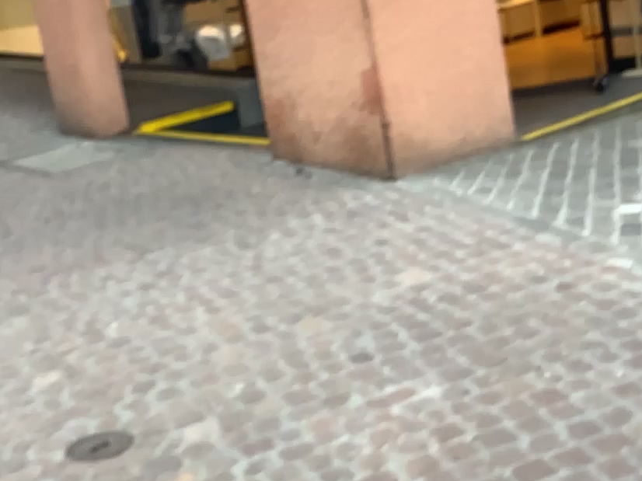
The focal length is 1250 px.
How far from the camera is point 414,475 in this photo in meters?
3.13

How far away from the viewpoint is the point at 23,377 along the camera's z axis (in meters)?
4.21

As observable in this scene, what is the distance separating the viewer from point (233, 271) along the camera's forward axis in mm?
4977

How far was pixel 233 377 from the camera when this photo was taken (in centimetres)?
394

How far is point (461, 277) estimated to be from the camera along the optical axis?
450 cm

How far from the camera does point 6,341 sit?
15.0 ft

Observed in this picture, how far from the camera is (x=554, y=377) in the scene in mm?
3560

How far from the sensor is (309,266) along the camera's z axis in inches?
193
